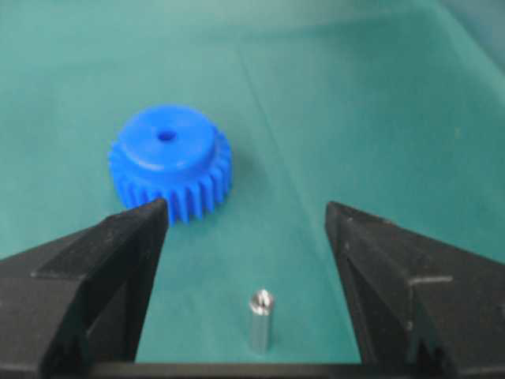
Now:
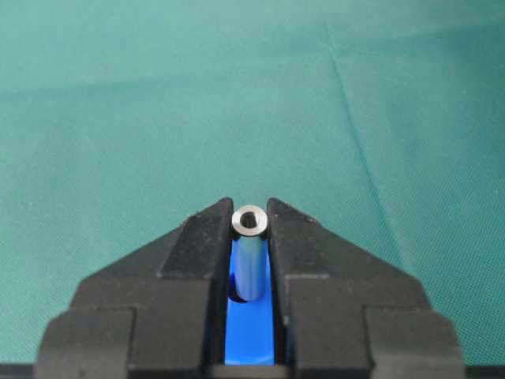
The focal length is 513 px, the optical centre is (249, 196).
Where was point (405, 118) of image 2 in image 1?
[284, 68]
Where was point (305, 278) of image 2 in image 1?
on the gripper
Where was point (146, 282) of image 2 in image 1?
on the gripper
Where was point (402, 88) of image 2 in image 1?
[283, 52]
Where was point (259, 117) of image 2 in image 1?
[185, 70]
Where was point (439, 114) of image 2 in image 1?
[307, 65]
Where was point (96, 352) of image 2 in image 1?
on the gripper
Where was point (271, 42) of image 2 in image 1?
[194, 30]
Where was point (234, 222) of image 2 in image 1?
moved
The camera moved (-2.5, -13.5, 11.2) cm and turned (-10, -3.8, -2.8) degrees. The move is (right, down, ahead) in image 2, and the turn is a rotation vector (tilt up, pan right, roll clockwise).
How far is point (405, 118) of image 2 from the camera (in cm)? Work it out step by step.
Match in image 1: (284, 68)
Lens distortion: small
Without the rotation = (284, 68) rotated by (10, 3.8, 2.8) degrees = (331, -31)
Parallax in y = -31 - 118 = -149 px
Pixels from centre = -31 - 196 = -227 px
Depth = (focal length * move down - pixels from centre * move ahead) / parallax = (513 * (-13.5) - (-227) * 11.2) / (-149) = (-6925.5 - (-2542.4)) / (-149) = -4383.1 / (-149) = 29.4 cm
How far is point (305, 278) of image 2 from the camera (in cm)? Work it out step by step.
Match in image 1: it moves with the camera, so can't triangulate
Depth by eye ≈ 9.7 cm
